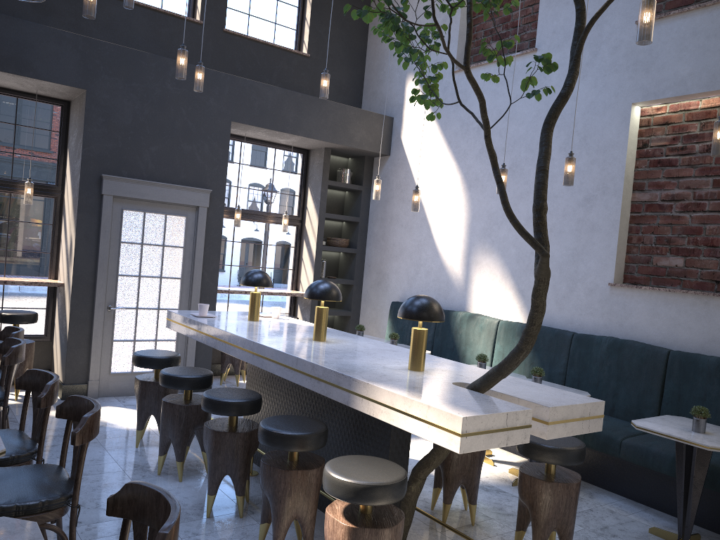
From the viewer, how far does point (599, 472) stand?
4.93m

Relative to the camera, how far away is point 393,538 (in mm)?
2615

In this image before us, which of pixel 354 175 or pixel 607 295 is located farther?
pixel 354 175

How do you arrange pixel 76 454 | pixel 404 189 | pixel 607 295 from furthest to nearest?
pixel 404 189
pixel 607 295
pixel 76 454

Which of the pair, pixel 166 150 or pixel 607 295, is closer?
pixel 607 295

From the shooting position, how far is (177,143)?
653 cm

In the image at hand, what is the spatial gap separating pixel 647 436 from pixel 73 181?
568 centimetres

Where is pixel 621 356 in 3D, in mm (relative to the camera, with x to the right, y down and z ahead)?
(2198, 673, 5232)

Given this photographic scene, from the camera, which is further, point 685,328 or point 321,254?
point 321,254

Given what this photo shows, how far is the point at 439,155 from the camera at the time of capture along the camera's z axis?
24.4 ft

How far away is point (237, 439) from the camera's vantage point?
3716 mm

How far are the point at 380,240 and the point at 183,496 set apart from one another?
4843 mm

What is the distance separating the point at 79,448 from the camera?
295cm

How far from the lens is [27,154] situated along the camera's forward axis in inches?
252

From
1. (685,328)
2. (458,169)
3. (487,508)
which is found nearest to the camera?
(487,508)

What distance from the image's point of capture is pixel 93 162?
606 cm

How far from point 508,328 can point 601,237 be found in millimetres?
1270

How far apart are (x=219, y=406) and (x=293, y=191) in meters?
4.95

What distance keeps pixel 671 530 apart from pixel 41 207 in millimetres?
6373

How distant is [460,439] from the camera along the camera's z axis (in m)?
2.48

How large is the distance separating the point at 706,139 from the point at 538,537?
11.7 ft

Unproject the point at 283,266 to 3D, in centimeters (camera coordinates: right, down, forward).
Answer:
(-101, -12, 825)

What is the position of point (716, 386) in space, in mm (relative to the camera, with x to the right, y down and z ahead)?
(2639, 817, 4611)
